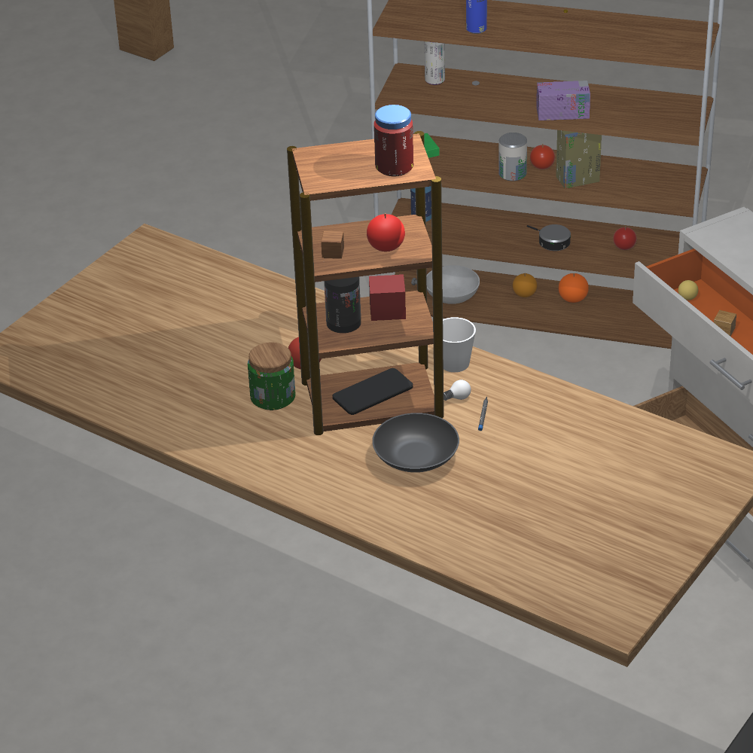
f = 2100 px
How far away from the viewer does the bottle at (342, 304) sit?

389cm

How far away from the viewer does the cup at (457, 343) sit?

407cm

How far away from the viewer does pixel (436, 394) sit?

398cm

